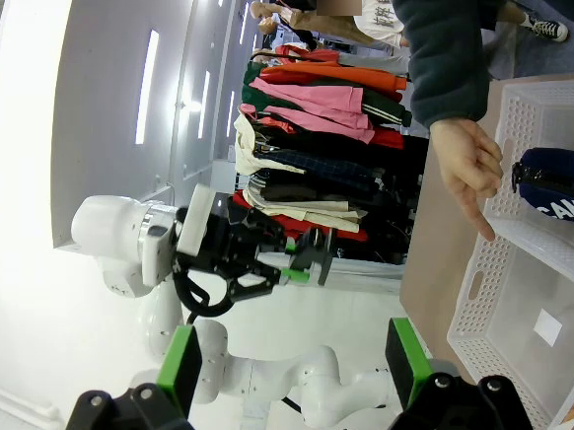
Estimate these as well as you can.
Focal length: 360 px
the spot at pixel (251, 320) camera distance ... 1951 millimetres
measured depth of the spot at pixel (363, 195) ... 2018 millimetres
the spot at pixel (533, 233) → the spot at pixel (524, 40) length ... 1636 millimetres
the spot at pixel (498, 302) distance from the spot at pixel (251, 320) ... 1601 millimetres
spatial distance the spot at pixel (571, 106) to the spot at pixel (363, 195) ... 1648 millimetres
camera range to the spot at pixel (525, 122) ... 448 millimetres
